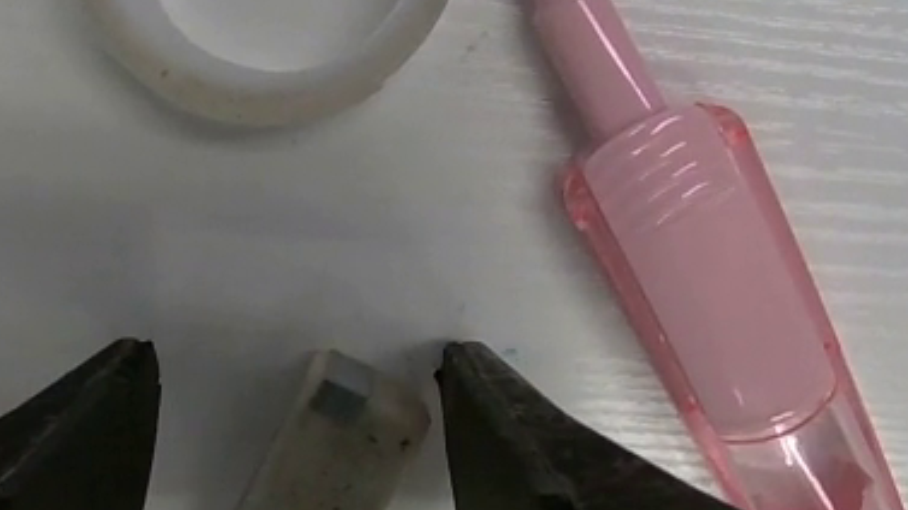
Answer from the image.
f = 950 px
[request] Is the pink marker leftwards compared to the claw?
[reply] no
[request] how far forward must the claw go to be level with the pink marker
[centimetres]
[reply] around 0.6 cm
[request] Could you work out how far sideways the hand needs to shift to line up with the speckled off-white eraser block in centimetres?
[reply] 0.3 cm to the right
